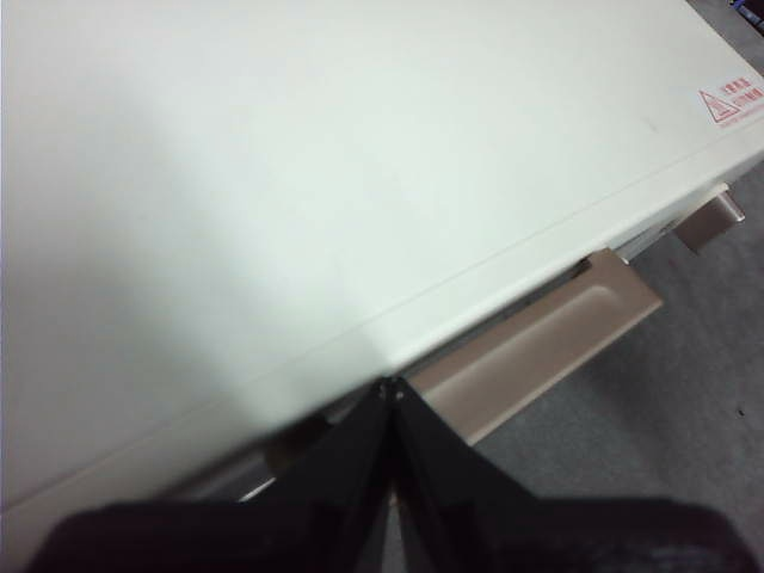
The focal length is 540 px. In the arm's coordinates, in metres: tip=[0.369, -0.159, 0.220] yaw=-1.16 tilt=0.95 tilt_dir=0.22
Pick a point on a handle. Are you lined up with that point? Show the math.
Handle: at (531, 347)
Where the gripper would land if it went straight down: (385, 428)
Gap right in the picture ≈ 0.045 m
Gap up in the picture ≈ 0.028 m
Picture right, in the arm's axes = (cos(yaw), sin(yaw)) = (cos(-1.16), sin(-1.16)) = (0.399, -0.917)
Picture up, in the arm's axes = (-sin(yaw), cos(yaw)) = (0.917, 0.399)
Move = gap right × picture right + gap up × picture up = 0.045 × (0.399, -0.917) + 0.028 × (0.917, 0.399) = (0.044, -0.030) m
New position = tip + move = (0.369, -0.159) + (0.044, -0.030) = (0.413, -0.189) m
Distance to move = √(0.044² + (-0.030)²) = 0.053 m
Lined up (within 0.02 m)? 0.053 ≥ 0.02, so no
